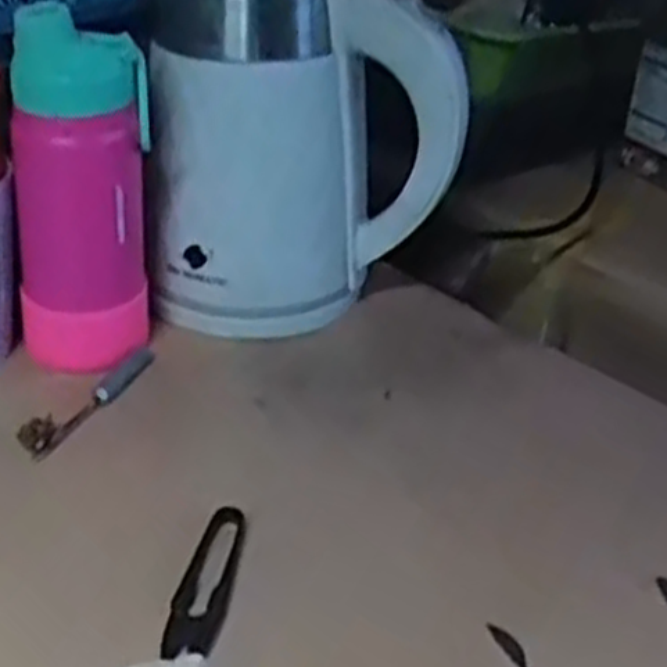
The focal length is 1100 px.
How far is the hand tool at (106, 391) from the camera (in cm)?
63.5
